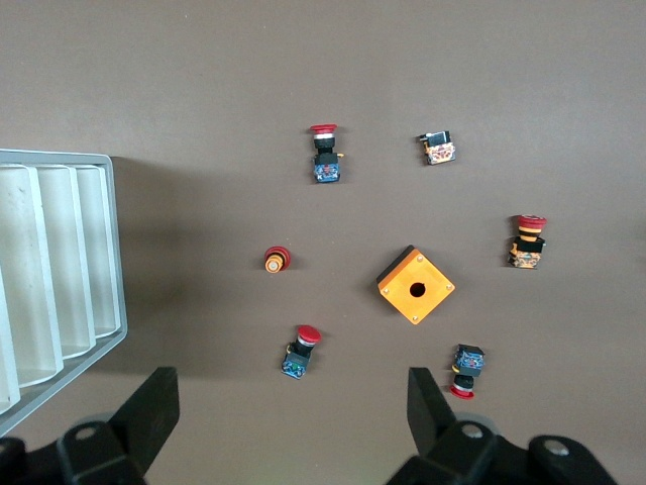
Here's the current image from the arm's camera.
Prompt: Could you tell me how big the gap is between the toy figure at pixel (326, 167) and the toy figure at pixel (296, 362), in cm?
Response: 22.3 cm

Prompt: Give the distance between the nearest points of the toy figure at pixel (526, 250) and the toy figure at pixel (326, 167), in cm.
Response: 26.1 cm

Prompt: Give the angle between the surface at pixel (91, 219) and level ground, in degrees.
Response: 79 deg

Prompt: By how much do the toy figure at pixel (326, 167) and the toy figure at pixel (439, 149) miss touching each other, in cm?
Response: 11.1 cm

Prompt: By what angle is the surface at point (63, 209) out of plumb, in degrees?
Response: 45 deg

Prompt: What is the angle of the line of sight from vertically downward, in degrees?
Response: 11 deg

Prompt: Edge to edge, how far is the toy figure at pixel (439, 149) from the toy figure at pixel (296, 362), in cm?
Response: 29.8 cm

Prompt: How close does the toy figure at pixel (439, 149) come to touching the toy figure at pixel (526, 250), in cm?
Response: 12.9 cm

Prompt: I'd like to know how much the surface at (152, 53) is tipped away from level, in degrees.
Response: 0 deg

